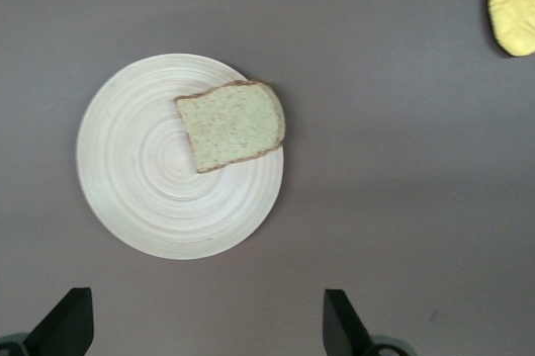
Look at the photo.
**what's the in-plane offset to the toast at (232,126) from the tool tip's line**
Translate 0.9cm to the right and 8.0cm up.

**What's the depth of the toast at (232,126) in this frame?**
The camera is 55.0cm from the toast at (232,126).

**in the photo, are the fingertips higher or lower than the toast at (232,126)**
In the photo, the fingertips appear lower than the toast at (232,126).

